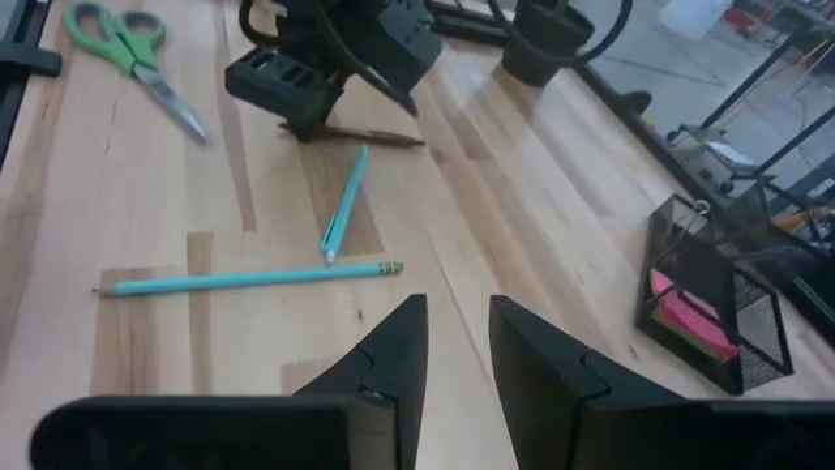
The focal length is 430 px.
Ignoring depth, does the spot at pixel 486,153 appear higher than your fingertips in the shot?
yes
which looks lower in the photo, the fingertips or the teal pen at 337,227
the fingertips
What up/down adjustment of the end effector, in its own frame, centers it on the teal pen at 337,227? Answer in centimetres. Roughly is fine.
down by 5 centimeters
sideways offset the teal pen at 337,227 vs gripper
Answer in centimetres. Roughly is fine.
left by 7 centimeters
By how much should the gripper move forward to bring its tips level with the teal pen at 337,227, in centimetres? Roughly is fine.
roughly 21 centimeters
